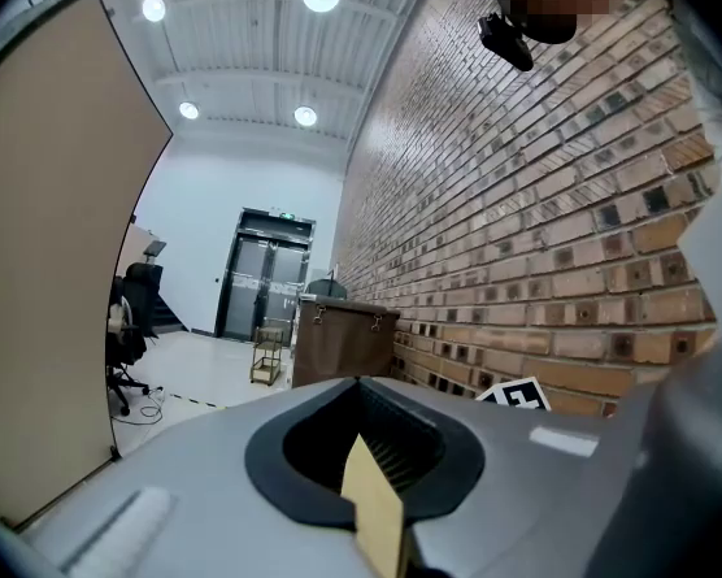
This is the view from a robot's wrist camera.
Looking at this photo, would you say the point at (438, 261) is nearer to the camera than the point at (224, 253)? yes
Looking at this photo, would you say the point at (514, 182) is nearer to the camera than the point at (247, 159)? yes
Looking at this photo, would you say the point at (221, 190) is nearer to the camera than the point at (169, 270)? no
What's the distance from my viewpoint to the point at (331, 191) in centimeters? Seen from the camera, the point at (331, 191) lies at a depth of 493 cm.
